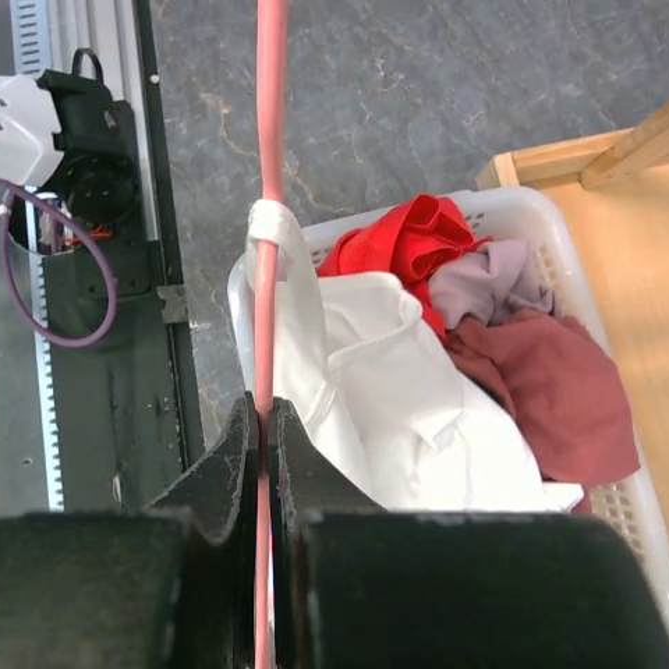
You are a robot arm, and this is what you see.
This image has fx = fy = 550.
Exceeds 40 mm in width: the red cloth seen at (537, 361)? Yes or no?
yes
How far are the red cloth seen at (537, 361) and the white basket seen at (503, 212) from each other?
Best guess: 124 mm.
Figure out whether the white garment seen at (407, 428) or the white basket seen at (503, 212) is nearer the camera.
The white garment is closest.
